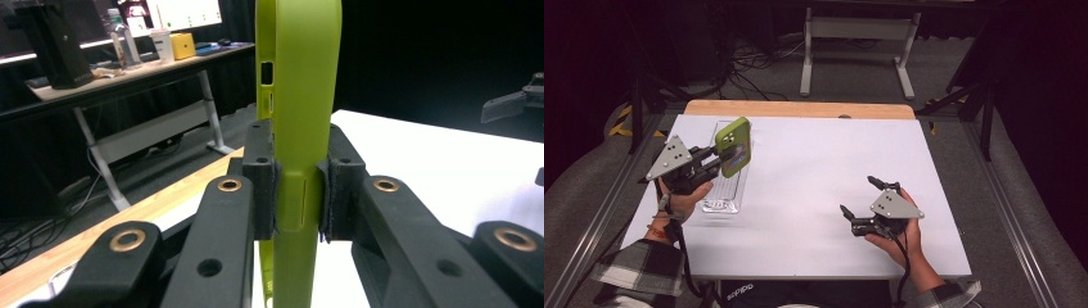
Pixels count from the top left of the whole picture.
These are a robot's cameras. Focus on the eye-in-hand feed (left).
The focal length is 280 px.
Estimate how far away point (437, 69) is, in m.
0.923
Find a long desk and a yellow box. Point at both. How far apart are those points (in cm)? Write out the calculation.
Long desk: pixel (143, 74), depth ≈ 111.5 cm
Yellow box: pixel (181, 44), depth ≈ 130.8 cm
Difference in the image plane ≈ 21.6 cm
Depth difference = 130.8 - 111.5 = 19.3 cm
Total distance = √(difference in the image plane² + depth difference²) = √(21.6² + 19.3²) = 29.0 cm
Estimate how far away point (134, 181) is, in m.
1.831
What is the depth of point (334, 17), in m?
0.069
